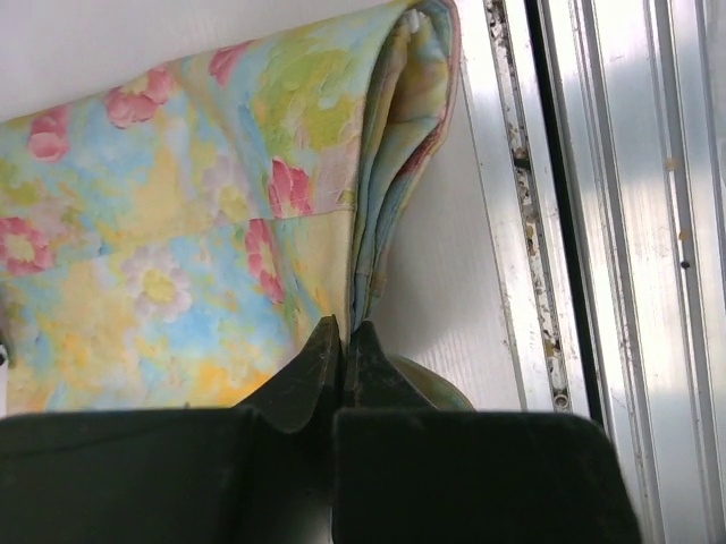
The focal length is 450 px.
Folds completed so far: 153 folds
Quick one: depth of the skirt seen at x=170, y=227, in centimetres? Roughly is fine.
26 centimetres

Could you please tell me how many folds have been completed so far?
So far, 153 folds have been completed.

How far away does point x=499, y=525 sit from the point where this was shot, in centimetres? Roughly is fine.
3 centimetres

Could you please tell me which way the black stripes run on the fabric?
It has a floral print, not black stripes.

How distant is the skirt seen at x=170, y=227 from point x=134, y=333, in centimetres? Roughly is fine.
8 centimetres

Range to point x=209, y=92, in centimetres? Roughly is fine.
22 centimetres

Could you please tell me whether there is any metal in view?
Yes, there are silvery metal rails on the right.

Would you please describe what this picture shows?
A dark gripper is at a folded, colourful piece of cloth lying on a pale surface, beside grooved metal rails.

